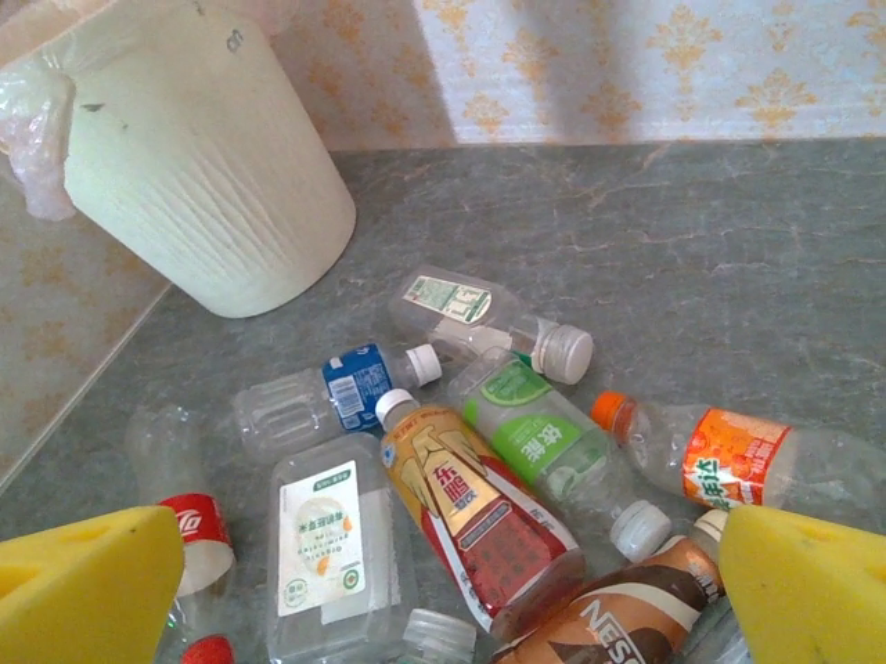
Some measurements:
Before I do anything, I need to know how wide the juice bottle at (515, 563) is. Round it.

6 cm

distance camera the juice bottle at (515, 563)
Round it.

28 cm

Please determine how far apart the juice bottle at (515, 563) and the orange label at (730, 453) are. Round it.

13 cm

